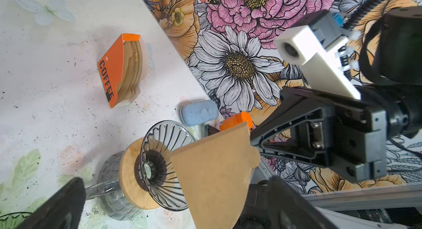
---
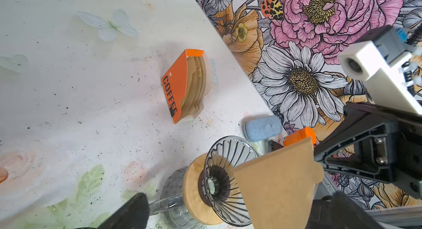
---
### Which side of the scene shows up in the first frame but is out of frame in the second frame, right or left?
Right

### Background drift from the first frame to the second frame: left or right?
Right

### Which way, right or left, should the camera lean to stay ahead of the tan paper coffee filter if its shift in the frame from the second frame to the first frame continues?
Left

